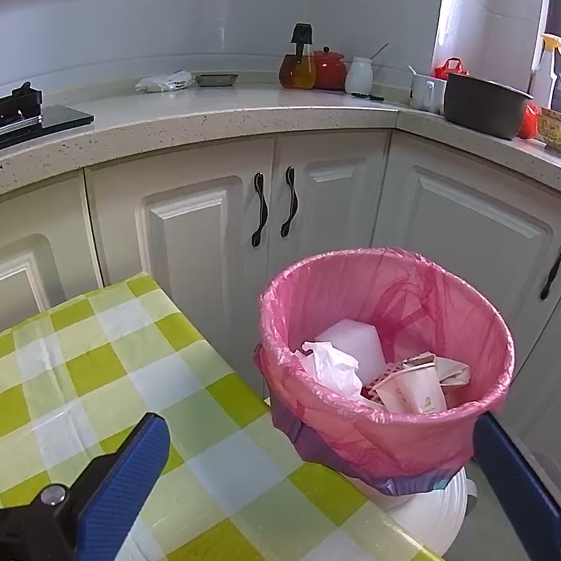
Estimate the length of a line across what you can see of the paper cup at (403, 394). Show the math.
True span ≈ 5.8 cm
Edges: (381, 400), (439, 385)
Span in pixels = √((439 - 381)² + (400 - 385)²) = 60 px
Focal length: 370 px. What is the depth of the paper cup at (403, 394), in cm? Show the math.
Distance = focal length × true span / span in pixels = 370 × 5.8 / 60 = 35.8 cm
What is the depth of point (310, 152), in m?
0.597
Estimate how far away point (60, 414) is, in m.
0.269
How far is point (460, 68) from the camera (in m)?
0.754
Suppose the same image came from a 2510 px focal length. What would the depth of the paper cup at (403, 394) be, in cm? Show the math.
Distance = focal length × true span / span in pixels = 2510 × 5.8 / 60 = 242.6 cm
